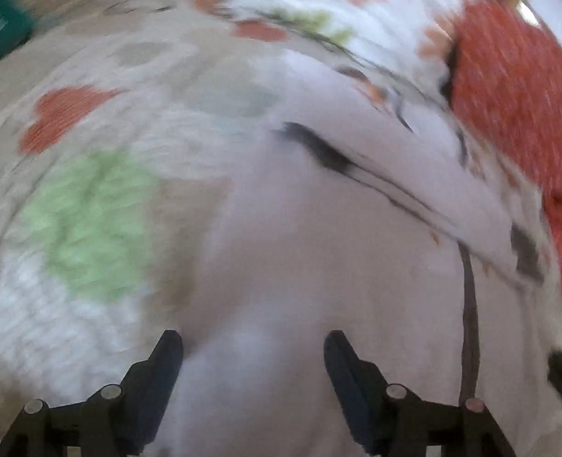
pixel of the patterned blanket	(83,229)
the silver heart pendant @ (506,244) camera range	not found
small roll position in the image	not visible
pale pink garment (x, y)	(303,275)
